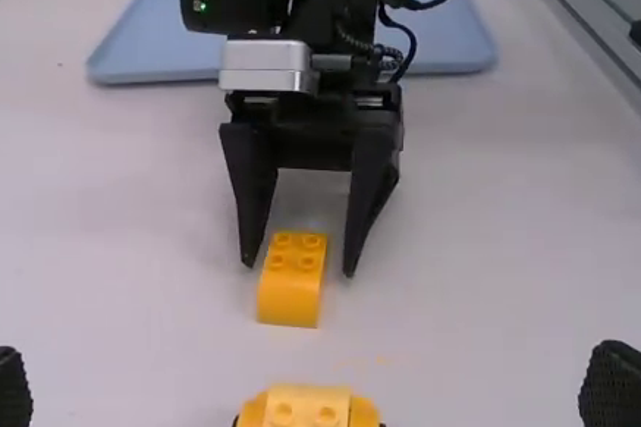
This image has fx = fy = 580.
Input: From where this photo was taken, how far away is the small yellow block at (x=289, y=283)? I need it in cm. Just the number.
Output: 29.5
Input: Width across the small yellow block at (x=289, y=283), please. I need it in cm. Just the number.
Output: 3.2
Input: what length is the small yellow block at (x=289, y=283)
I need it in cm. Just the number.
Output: 5.0
